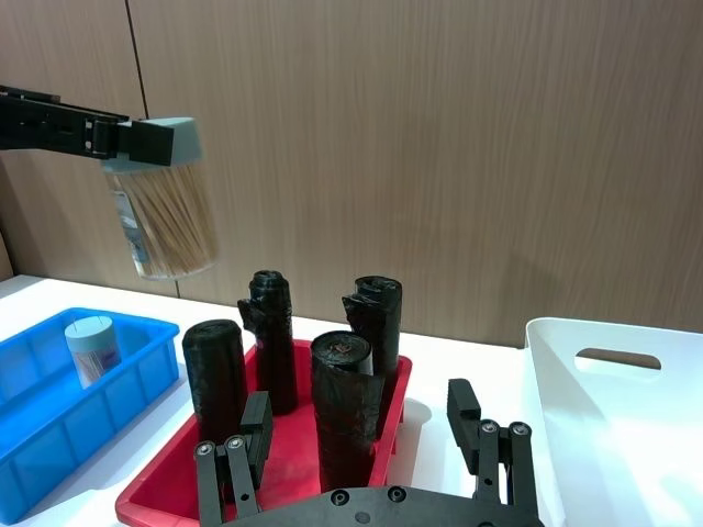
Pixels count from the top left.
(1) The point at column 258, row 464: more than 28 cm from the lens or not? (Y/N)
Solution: N.
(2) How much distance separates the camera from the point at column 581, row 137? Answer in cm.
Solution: About 49.1 cm from the camera.
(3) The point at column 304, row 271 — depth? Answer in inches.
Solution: Roughly 26.4 in.
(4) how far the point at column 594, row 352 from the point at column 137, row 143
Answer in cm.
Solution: 60.1 cm or so.
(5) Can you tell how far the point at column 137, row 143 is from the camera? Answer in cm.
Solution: It's about 19.6 cm away.
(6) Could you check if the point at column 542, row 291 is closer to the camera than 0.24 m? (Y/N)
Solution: N.
